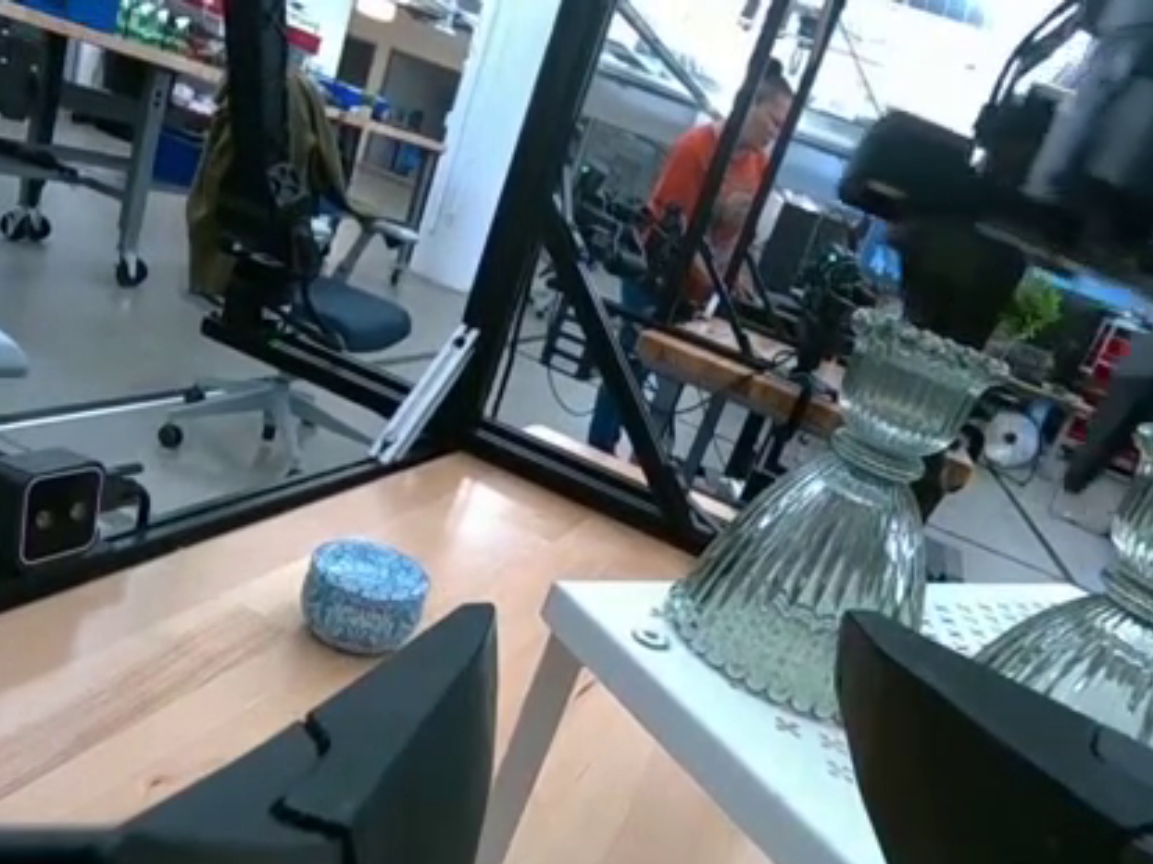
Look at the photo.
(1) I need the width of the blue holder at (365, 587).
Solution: Just about 5.7 cm.
